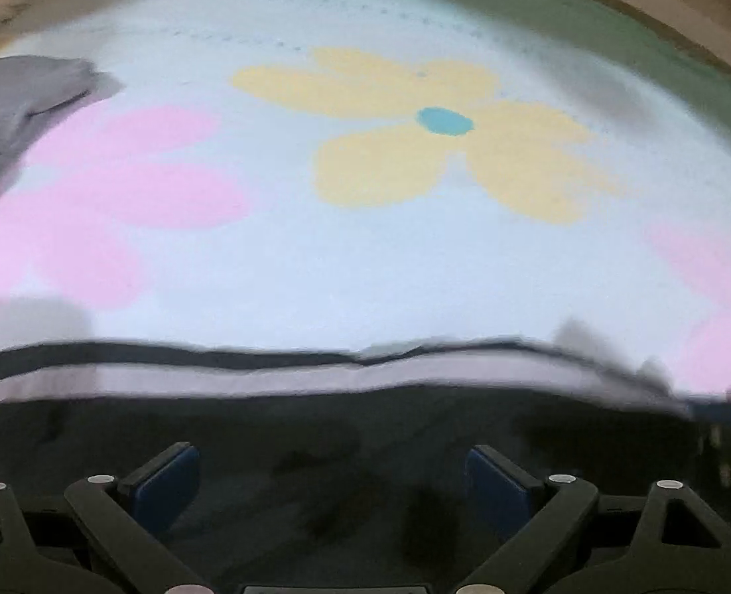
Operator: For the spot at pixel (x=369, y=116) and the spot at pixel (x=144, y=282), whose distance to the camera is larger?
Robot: spot at pixel (x=369, y=116)
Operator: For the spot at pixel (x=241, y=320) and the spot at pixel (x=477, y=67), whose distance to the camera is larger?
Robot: spot at pixel (x=477, y=67)
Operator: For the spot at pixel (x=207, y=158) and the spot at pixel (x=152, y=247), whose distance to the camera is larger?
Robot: spot at pixel (x=207, y=158)
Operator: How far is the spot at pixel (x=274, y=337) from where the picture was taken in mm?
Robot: 250
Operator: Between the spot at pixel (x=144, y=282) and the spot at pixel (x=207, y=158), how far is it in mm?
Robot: 108
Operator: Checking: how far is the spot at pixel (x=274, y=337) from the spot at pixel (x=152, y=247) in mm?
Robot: 93
